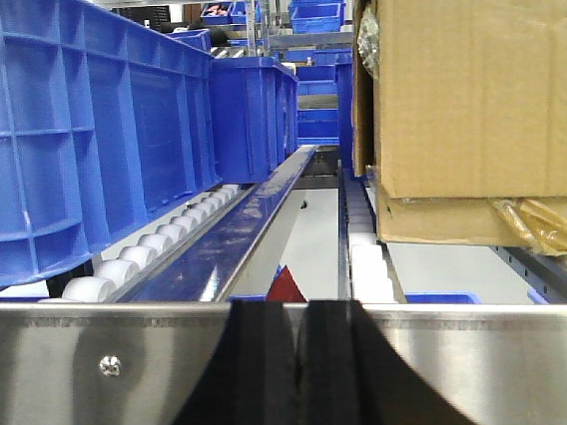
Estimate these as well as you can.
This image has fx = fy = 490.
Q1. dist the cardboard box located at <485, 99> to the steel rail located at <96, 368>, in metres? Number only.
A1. 0.274

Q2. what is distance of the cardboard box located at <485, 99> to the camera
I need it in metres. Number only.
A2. 0.320

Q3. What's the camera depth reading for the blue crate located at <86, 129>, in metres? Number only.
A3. 0.317

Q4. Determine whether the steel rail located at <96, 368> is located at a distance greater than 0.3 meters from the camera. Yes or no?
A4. No

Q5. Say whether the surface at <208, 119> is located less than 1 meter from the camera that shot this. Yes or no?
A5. Yes

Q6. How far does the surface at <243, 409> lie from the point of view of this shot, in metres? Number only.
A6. 0.076

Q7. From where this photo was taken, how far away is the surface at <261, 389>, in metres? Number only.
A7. 0.081

